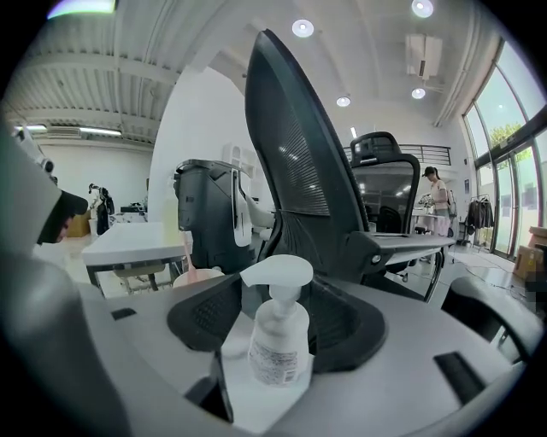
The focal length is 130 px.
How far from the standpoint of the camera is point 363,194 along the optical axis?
0.69 metres

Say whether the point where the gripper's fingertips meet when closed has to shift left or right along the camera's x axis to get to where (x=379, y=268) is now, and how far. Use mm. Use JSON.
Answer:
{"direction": "right", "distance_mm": 113}

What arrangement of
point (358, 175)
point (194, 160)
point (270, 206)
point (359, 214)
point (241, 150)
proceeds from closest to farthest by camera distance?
point (359, 214) < point (358, 175) < point (194, 160) < point (241, 150) < point (270, 206)

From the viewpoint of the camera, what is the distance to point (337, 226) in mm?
149

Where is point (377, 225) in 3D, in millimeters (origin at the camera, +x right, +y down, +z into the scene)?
(614, 69, 648)

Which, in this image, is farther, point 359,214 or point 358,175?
point 358,175

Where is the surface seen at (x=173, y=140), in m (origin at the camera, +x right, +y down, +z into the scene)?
(-1.203, -0.879, 1.176)

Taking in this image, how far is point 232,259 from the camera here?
3.776 ft

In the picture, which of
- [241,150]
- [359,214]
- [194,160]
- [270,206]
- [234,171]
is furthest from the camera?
[270,206]

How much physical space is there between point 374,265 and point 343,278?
56mm

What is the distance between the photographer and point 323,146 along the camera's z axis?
0.13 m

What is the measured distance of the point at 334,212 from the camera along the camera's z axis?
14.7 cm

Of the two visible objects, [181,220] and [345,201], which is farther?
[181,220]

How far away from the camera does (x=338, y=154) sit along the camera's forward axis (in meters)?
0.12

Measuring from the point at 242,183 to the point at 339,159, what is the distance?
119.5 cm

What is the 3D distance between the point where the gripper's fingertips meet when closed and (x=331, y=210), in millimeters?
107

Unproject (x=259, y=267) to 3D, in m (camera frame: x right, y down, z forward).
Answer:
(-0.010, 0.037, 0.086)

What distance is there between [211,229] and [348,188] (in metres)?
1.07

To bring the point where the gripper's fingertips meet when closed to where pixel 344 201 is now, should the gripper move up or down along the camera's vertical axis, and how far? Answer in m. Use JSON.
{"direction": "up", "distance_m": 0.068}

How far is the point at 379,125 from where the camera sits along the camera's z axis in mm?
3744

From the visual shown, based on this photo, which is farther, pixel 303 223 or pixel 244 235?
pixel 244 235

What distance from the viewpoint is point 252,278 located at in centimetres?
8.0

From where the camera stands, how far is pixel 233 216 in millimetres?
1153

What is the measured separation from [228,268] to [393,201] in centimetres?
134.7

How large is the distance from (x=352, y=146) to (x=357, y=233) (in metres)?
0.83

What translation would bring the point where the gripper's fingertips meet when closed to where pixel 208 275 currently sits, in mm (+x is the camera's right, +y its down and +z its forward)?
(-103, 50, 86)

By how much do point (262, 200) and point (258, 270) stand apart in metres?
3.08
